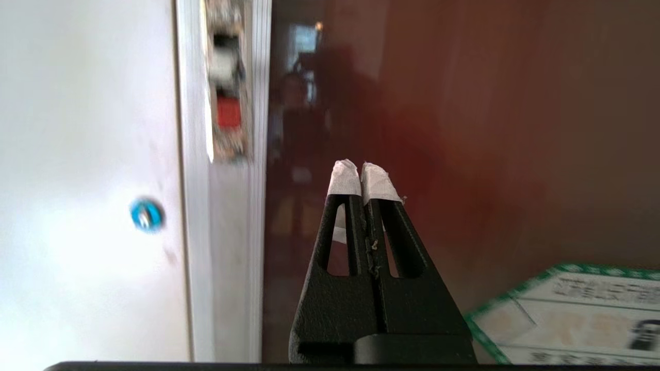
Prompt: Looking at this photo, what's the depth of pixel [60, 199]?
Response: approx. 0.507 metres

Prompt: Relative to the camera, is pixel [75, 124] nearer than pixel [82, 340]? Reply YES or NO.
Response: YES

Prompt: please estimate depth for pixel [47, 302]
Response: approx. 0.567 metres

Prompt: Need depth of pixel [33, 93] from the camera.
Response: approx. 0.458 metres

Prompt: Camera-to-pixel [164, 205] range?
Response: approx. 0.499 metres

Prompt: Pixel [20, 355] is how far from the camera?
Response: approx. 0.608 metres

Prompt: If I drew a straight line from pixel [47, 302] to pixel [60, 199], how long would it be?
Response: approx. 0.203 metres

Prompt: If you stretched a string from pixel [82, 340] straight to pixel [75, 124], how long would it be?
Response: approx. 0.391 metres

